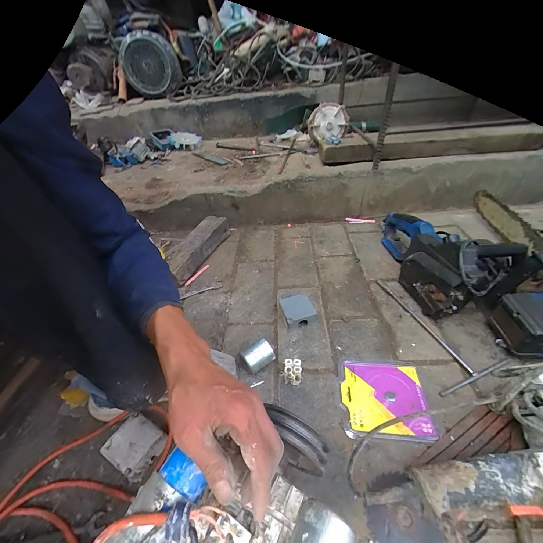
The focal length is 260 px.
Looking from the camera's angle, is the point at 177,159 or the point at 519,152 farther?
the point at 177,159

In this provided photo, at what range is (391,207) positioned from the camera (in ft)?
2.999

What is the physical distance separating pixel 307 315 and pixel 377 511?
33.8cm

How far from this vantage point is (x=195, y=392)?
252 mm

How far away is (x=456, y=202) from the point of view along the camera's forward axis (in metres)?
0.932

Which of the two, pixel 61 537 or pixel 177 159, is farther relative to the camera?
pixel 177 159

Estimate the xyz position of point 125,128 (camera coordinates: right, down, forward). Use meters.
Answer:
(-0.735, -0.722, 1.335)

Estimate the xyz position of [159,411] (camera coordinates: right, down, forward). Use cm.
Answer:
(-20.6, 25.9, 48.8)

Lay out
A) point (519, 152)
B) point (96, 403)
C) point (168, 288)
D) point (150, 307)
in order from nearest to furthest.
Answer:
point (150, 307), point (168, 288), point (96, 403), point (519, 152)

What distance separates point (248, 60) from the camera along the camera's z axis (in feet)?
4.788

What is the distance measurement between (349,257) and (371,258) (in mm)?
64

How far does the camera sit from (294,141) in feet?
4.014

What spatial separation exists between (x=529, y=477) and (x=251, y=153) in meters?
1.232

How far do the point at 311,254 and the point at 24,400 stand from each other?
78.0 cm

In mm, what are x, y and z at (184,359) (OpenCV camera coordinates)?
(-92, 93, 281)

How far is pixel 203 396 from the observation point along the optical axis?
9.81 inches

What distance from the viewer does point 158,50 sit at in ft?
4.399

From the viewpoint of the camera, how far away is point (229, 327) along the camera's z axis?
64.6cm

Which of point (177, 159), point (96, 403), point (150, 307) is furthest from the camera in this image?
point (177, 159)

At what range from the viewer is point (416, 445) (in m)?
0.439

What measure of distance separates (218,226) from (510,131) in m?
1.122

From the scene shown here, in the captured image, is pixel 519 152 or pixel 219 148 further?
pixel 219 148

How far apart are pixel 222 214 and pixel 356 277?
0.534 metres
